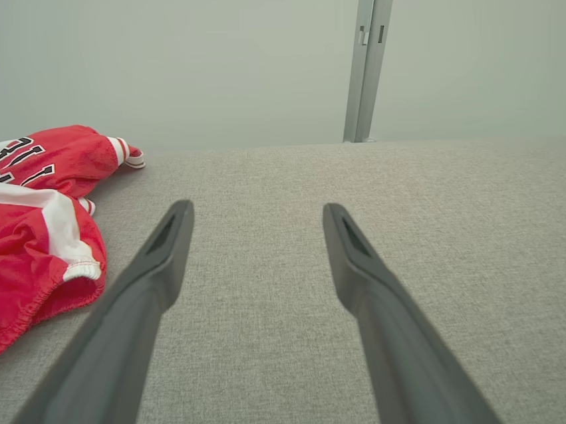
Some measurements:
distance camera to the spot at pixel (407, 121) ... 782 mm
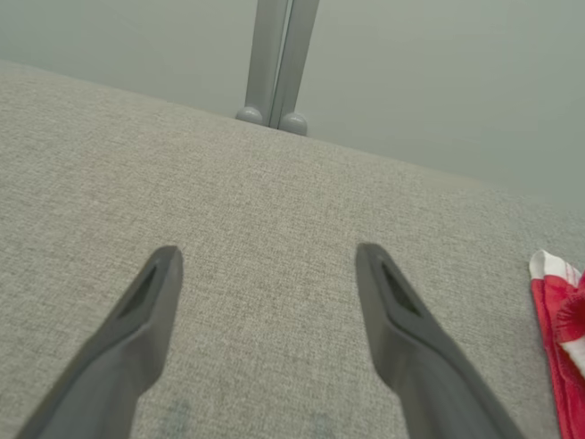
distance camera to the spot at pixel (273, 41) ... 520 mm
